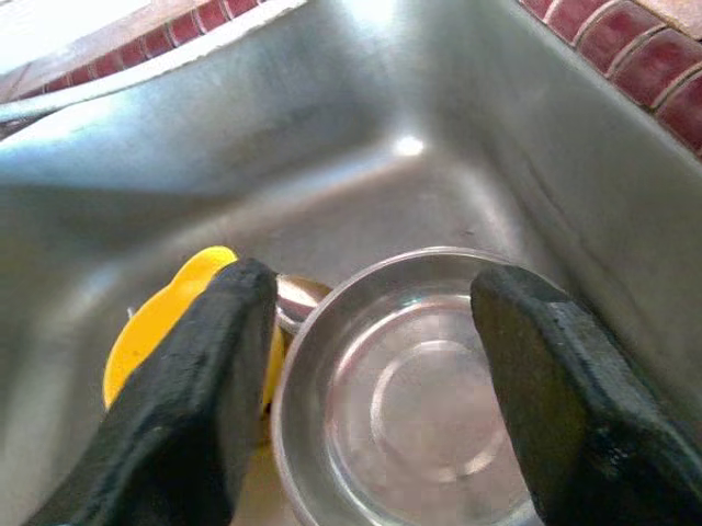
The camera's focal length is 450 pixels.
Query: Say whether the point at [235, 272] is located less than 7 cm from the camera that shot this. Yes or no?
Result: no
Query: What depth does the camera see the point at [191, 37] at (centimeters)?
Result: I'd say 26.6 cm.
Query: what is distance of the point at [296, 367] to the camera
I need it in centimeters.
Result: 24.6 cm.
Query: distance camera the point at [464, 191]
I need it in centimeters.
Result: Estimated at 29.0 cm.
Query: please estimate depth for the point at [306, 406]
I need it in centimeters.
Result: 24.3 cm.
